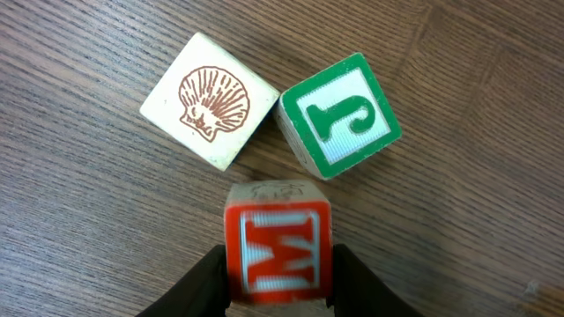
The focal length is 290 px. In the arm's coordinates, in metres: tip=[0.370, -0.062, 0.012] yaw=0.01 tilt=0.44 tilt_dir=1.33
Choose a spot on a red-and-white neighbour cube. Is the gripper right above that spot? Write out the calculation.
Red-and-white neighbour cube: pixel (277, 210)
Going straight down, the gripper lands at: (280, 259)
Gap right in the image ≈ -0.003 m
Gap up in the image ≈ 0.020 m
Image right, in the arm's axes = (cos(yaw), sin(yaw)) = (cos(0.01), sin(0.01)) = (1.000, 0.010)
Image up, in the arm's axes = (-sin(yaw), cos(yaw)) = (-0.010, 1.000)
Move = gap right · image right + gap up · image up = -0.003 · (1.000, 0.010) + 0.020 · (-0.010, 1.000) = (-0.003, 0.020) m
Target = tip + move = (0.370, -0.062) + (-0.003, 0.020) = (0.367, -0.042) m
Distance to move = √((-0.003)² + 0.020²) = 0.02022 m
Lined up (within 0.02 m)? 0.02022 ≥ 0.02, so no
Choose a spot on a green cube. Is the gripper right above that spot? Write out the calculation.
Green cube: pixel (333, 114)
Going straight down, the gripper lands at: (280, 259)
Gap right in the image ≈ 0.014 m
Gap up in the image ≈ 0.047 m
Image right, in the arm's axes = (cos(yaw), sin(yaw)) = (cos(0.01), sin(0.01)) = (1.000, 0.010)
Image up, in the arm's axes = (-sin(yaw), cos(yaw)) = (-0.010, 1.000)
Move = gap right · image right + gap up · image up = 0.014 · (1.000, 0.010) + 0.047 · (-0.010, 1.000) = (0.014, 0.047) m
Target = tip + move = (0.370, -0.062) + (0.014, 0.047) = (0.384, -0.015) m
Distance to move = √(0.014² + 0.047²) = 0.049 m
Lined up (within 0.02 m)? 0.049 ≥ 0.02, so no
